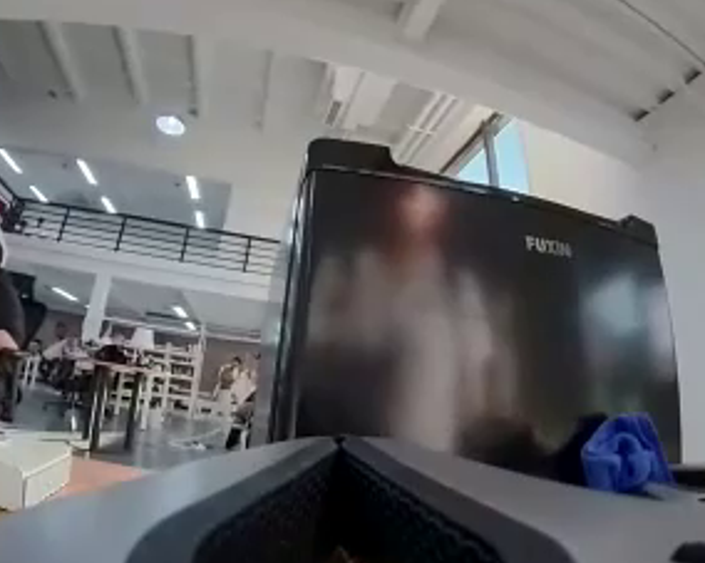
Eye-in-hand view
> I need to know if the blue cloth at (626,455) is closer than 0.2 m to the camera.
No
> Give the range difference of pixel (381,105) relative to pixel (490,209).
4.92 m
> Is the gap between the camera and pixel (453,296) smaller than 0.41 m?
Yes
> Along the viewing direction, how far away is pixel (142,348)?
3.25 m
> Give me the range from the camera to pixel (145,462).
2.80 m
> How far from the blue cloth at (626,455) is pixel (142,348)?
3.76 m
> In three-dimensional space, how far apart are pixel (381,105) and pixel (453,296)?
5.61 m
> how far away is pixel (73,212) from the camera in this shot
5.15 m
